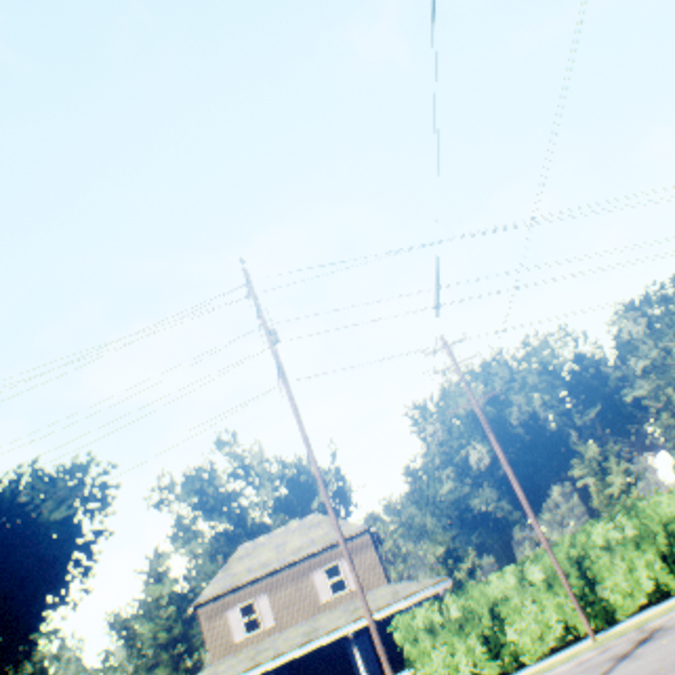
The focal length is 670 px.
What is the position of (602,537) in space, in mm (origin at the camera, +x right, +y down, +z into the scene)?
(10251, 7393, 27439)

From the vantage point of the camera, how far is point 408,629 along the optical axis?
88.9 feet

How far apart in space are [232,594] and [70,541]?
2005cm

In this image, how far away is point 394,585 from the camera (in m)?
38.7

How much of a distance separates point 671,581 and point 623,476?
80.7 feet

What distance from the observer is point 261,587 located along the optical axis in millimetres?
40135

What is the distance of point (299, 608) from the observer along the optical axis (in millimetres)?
39594

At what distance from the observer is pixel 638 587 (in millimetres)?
26524

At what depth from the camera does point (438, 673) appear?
2652 centimetres

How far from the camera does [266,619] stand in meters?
39.6

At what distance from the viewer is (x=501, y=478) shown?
79602 mm

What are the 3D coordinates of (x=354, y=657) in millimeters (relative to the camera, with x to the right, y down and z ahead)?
(928, 16303, 38630)

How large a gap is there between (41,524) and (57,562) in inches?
130

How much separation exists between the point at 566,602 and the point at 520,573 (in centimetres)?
247

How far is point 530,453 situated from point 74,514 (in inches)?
2039

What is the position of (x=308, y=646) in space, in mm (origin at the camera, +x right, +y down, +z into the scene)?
(-1409, 14713, 36017)

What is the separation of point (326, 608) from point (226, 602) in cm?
562

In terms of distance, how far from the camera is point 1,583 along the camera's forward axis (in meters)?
52.9
